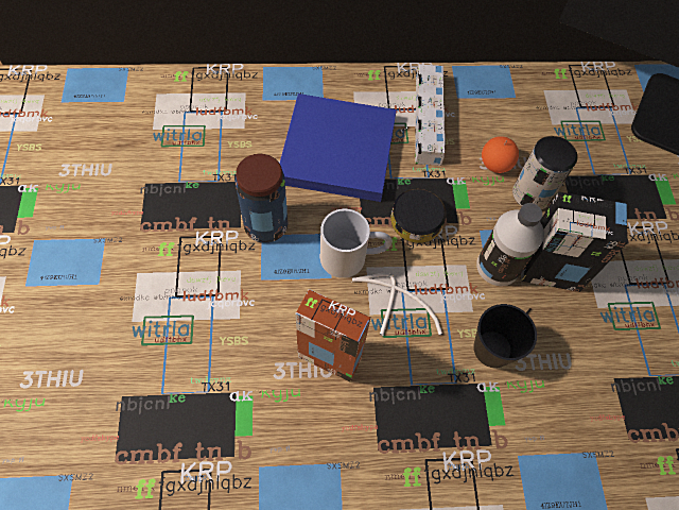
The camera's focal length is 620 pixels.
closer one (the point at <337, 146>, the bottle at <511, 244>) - The bottle at <511, 244>.
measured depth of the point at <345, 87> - 44.7 inches.
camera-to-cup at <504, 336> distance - 36.5 inches.
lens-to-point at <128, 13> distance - 47.4 inches.
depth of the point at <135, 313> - 36.4 inches.
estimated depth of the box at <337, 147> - 41.0 inches.
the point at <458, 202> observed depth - 40.8 inches.
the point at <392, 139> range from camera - 42.8 inches.
